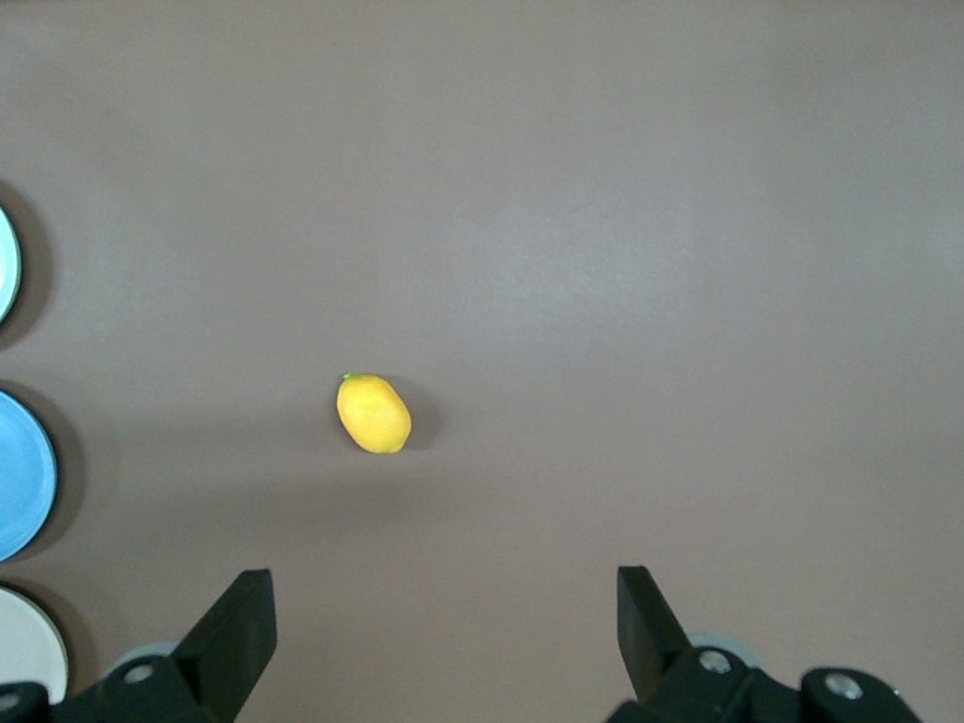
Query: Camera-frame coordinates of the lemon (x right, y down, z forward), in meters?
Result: (-0.108, 0.047, 0.556)
